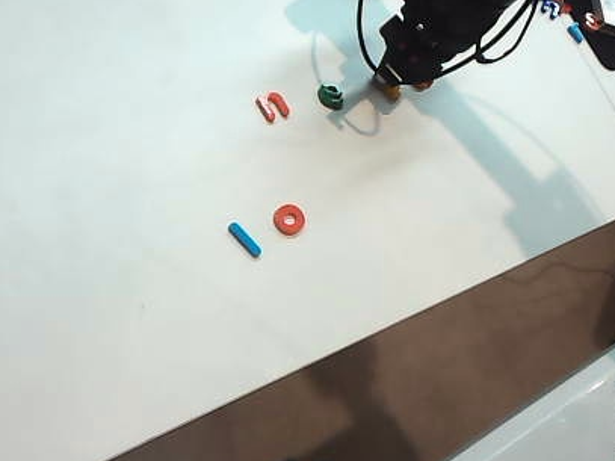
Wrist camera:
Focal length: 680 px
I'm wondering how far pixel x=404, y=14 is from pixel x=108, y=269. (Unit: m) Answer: About 0.303 metres
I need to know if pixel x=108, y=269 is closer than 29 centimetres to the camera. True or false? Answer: False
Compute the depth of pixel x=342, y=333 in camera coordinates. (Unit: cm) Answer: About 53.3 centimetres
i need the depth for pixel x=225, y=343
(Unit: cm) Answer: About 49.9 centimetres
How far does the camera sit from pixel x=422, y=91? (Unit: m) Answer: About 0.664 metres
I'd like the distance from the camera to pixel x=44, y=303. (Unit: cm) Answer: About 46.9 centimetres
